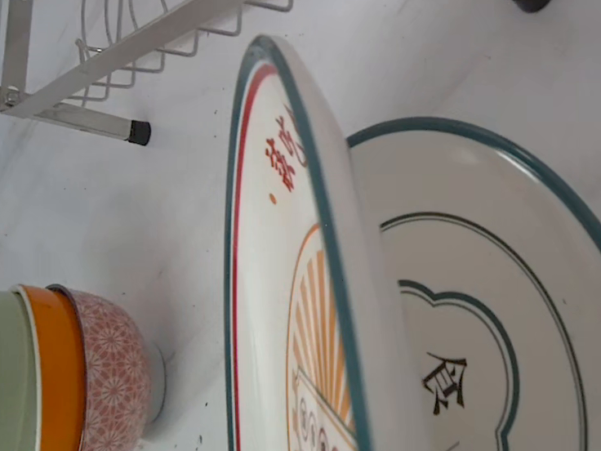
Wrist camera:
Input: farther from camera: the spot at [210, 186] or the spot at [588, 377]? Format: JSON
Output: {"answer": "spot at [210, 186]"}
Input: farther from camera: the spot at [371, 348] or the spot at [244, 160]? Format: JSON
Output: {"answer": "spot at [244, 160]"}
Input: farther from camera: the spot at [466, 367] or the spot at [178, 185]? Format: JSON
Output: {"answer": "spot at [178, 185]"}
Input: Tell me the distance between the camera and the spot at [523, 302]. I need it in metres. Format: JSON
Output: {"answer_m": 0.17}
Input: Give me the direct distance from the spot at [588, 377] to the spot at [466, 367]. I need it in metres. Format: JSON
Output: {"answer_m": 0.05}
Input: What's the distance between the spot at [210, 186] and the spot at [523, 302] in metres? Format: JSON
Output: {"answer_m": 0.22}
